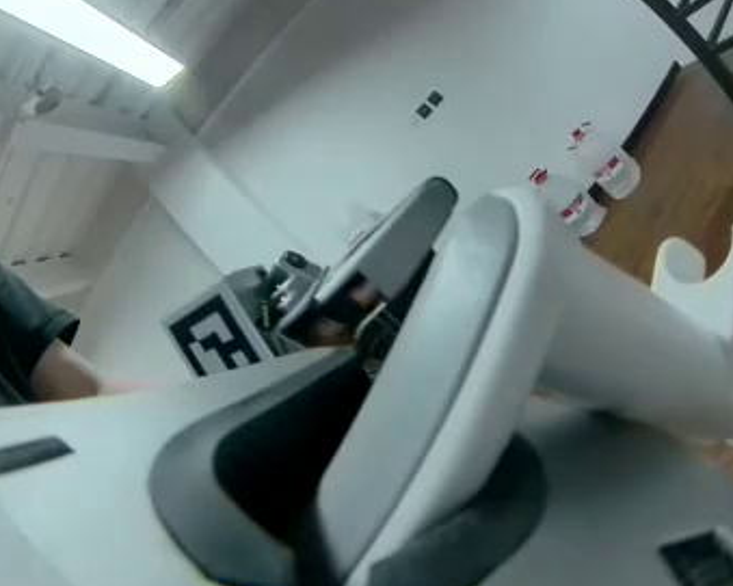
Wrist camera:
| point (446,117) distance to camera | 2.0 metres |
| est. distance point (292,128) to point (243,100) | 0.5 metres |
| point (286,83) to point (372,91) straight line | 0.7 metres |
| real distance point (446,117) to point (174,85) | 2.2 metres |
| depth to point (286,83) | 2.0 metres |
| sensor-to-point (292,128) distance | 2.1 metres |
